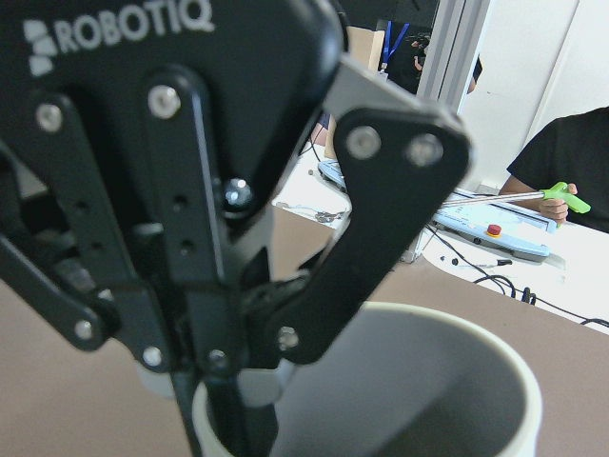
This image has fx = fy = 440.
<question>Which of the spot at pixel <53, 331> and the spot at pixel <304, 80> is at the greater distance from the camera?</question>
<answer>The spot at pixel <53, 331> is further.</answer>
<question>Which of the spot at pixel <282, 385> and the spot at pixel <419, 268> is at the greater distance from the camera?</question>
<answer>The spot at pixel <419, 268> is further.</answer>
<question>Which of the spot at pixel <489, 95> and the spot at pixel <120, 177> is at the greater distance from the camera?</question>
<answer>The spot at pixel <489, 95> is further.</answer>
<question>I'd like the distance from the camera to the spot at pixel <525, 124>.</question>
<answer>Estimated at 229.5 cm.</answer>
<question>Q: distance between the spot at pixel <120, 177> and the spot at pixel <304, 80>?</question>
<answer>It comes to 4.7 cm.</answer>
